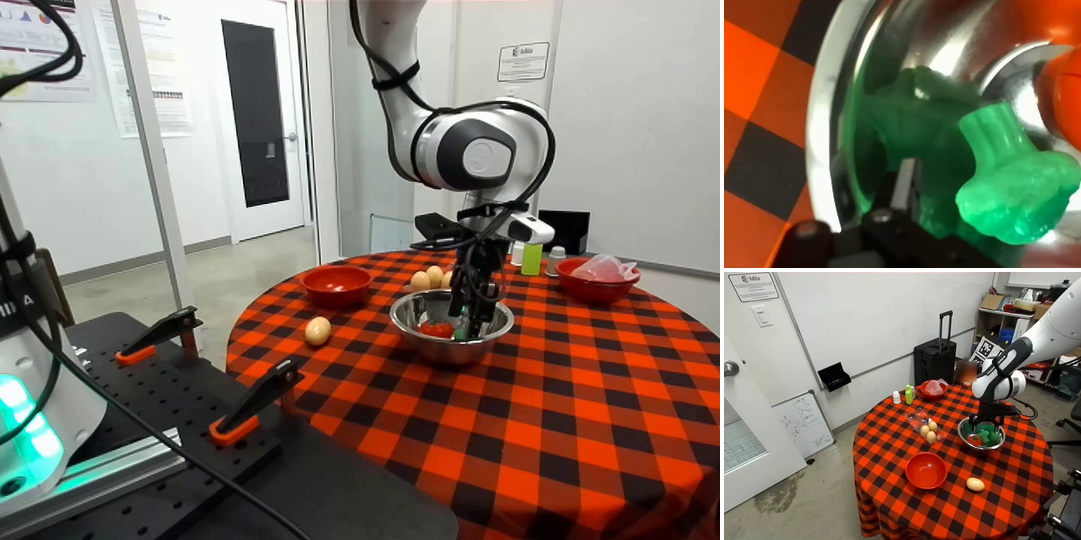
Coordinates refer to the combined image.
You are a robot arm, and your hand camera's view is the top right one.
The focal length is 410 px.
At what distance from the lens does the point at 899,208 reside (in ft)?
0.406

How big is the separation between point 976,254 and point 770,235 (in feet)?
0.567

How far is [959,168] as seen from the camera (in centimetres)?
19.0

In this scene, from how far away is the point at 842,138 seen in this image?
15.4 centimetres

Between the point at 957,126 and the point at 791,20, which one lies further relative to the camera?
the point at 791,20

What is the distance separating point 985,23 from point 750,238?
0.171 meters

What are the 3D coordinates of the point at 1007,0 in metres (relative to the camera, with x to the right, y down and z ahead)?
(0.045, -0.057, 0.173)

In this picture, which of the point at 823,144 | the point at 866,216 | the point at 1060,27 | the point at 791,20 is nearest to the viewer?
the point at 866,216

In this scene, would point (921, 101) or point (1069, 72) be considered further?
point (921, 101)

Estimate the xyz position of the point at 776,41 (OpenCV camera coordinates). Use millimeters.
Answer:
(-63, -47, 219)

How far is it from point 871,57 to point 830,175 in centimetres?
4.5

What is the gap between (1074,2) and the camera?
0.168m

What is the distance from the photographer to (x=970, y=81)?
0.617ft

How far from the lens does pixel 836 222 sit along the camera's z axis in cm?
15.3

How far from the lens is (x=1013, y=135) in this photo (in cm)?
16.9

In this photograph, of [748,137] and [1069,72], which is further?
[748,137]

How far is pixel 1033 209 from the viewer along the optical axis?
155mm

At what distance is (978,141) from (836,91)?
0.209ft

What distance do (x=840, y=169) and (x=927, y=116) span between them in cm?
5.0

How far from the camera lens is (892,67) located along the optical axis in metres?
0.166

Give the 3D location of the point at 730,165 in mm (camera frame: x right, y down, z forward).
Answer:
(-90, 17, 235)

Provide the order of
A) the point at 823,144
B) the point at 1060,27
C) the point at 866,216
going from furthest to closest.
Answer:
the point at 1060,27
the point at 823,144
the point at 866,216
